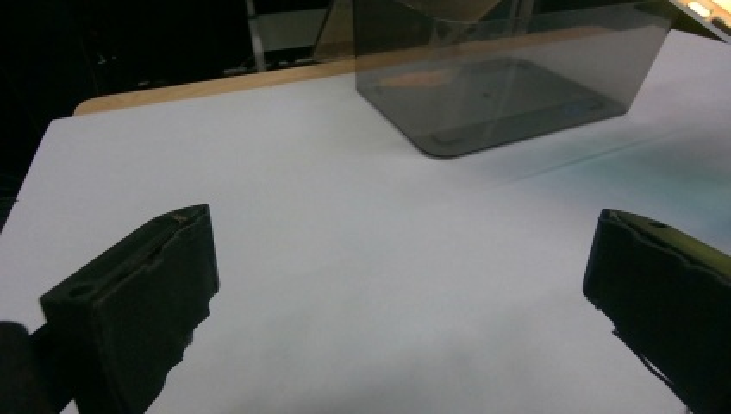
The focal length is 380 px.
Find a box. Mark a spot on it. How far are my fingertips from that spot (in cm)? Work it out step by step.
Where the fingertips would meet: pixel (397, 232), depth ≈ 11.4 cm
Box: pixel (483, 83), depth ≈ 25.8 cm
Forward = object depth - fingertip depth = 25.8 - 11.4 = 14.4 cm
Right of the fingertips ≈ 7.2 cm
Down from the fingertips ≈ -9.3 cm
Distance = √(forward² + right² + down²) = √(14.4² + 7.2² + (-9.3)²) = 18.6 cm
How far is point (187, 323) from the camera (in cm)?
7.4
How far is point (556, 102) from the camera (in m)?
0.298
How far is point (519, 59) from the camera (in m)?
0.257
